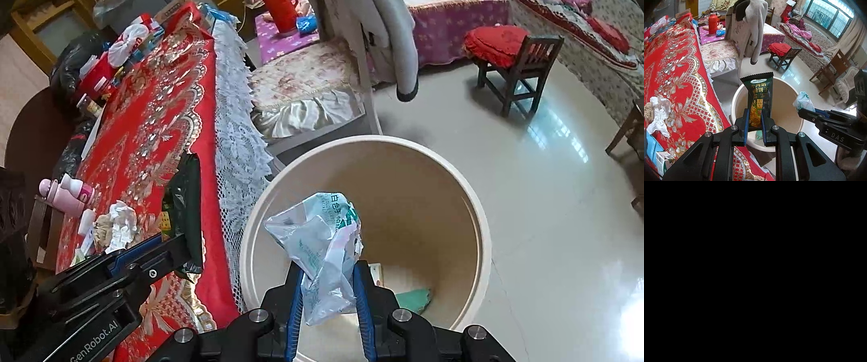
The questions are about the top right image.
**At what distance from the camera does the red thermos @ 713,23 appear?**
29.3 in, roughly.

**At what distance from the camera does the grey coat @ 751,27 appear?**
16.9 in, roughly.

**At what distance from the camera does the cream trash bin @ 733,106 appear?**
9.4 in, roughly.

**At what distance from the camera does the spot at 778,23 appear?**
72.4 in, roughly.

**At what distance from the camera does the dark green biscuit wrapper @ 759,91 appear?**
4.4 in, roughly.

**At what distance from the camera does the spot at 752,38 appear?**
20.2 in, roughly.

